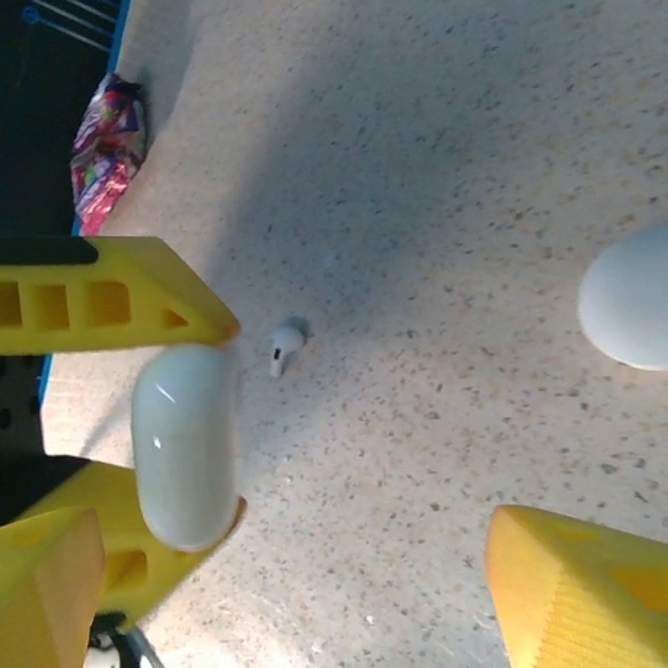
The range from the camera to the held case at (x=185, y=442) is 11.4 cm.
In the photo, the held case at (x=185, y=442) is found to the left of the gripper.
